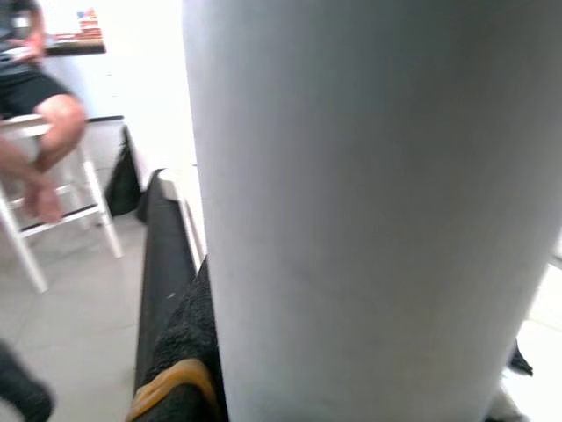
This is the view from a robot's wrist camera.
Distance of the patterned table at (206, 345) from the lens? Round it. patterned table not visible
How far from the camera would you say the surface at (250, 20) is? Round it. 5 centimetres
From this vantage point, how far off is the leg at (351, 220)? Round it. 5 centimetres
